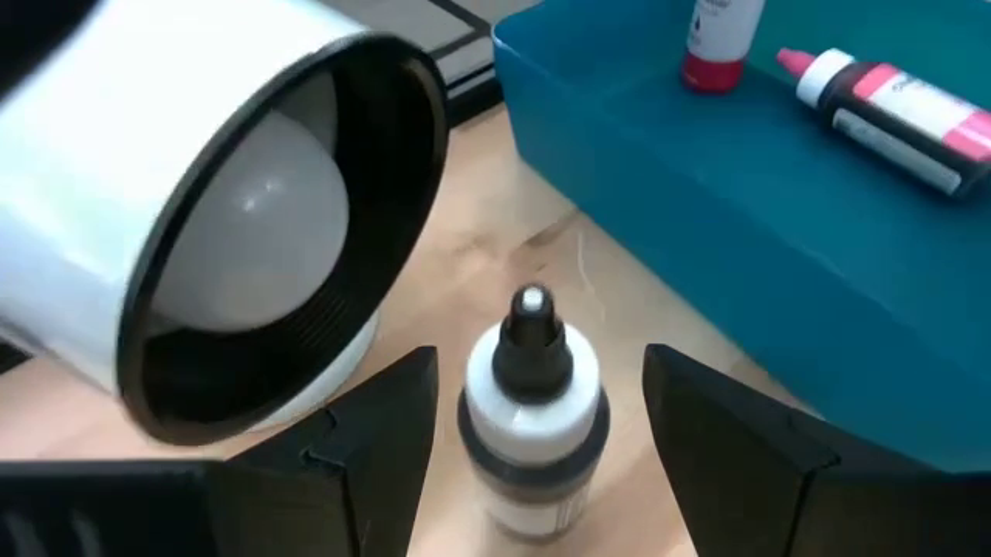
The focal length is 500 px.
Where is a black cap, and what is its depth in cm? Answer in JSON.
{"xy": [531, 358], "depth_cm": 8.0}
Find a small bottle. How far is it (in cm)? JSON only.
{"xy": [923, 129], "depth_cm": 22.9}
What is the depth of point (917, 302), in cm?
21.0
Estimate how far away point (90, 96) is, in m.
0.077
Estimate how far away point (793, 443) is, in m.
0.064
